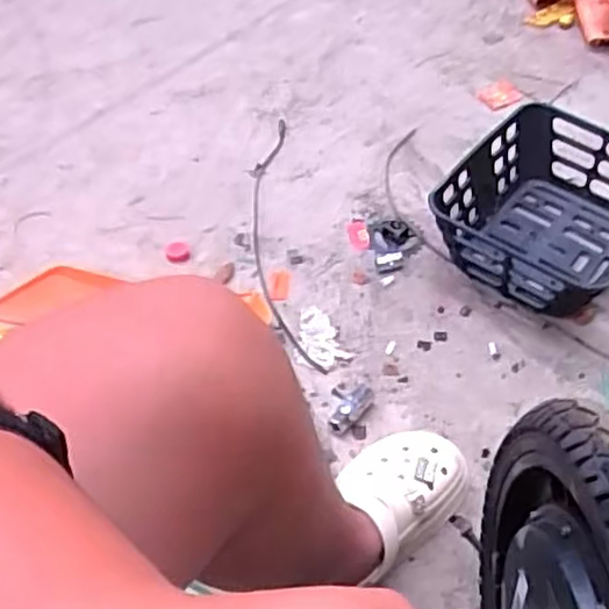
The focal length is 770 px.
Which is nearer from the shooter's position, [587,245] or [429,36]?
[587,245]

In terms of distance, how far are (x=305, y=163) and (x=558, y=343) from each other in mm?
529

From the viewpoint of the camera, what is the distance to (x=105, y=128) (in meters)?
1.37

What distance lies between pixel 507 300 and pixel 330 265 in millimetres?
268

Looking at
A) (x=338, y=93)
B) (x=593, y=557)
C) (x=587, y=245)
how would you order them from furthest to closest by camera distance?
(x=338, y=93)
(x=587, y=245)
(x=593, y=557)

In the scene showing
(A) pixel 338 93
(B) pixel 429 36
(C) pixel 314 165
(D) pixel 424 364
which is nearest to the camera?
(D) pixel 424 364

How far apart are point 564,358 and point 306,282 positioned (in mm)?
387

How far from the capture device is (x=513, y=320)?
3.577ft

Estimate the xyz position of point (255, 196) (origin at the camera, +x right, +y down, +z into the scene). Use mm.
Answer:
(-77, -173, 1283)

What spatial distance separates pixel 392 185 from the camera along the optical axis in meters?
1.30

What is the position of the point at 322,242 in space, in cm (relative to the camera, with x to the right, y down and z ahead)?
(3.0, -9.4, 119.9)

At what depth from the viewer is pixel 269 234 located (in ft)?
3.98

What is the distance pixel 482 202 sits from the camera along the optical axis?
1.20m

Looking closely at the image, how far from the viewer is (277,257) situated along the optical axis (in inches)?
46.46

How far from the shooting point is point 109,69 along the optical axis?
5.016 feet

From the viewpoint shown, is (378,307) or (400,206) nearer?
(378,307)

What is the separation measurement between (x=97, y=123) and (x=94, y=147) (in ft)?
0.18

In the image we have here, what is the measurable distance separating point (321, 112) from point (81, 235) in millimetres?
480

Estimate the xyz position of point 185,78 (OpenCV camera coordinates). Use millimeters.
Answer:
(-219, -421, 1510)

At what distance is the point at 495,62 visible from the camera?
5.193 ft

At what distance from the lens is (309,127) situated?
4.553 ft

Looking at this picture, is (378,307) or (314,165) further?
(314,165)

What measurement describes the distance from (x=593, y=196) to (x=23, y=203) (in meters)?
0.91
